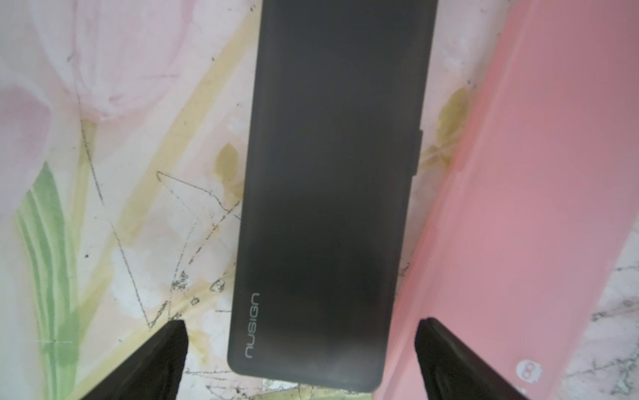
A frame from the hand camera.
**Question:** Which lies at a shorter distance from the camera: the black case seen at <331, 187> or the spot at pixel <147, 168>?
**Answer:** the black case seen at <331, 187>

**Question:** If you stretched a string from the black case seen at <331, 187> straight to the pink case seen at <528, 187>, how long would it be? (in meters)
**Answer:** approx. 0.085 m

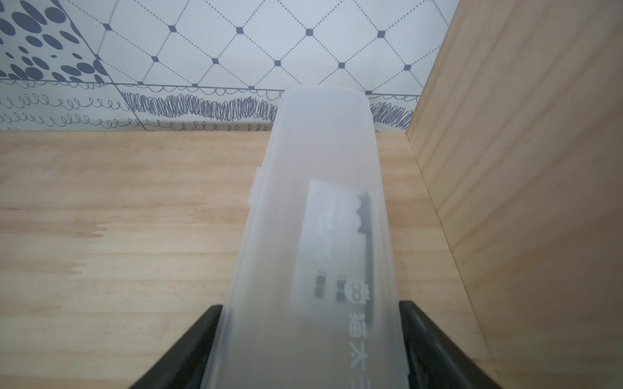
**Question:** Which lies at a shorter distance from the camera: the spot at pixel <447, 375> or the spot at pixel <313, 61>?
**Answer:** the spot at pixel <447, 375>

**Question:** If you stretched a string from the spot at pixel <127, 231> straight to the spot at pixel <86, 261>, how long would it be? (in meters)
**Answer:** approx. 0.022 m

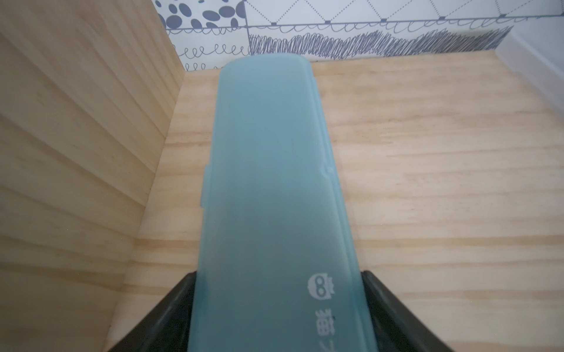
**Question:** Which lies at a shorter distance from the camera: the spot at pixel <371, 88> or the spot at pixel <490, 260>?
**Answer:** the spot at pixel <490, 260>

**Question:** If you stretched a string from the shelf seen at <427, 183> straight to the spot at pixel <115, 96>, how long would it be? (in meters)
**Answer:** approx. 0.186 m

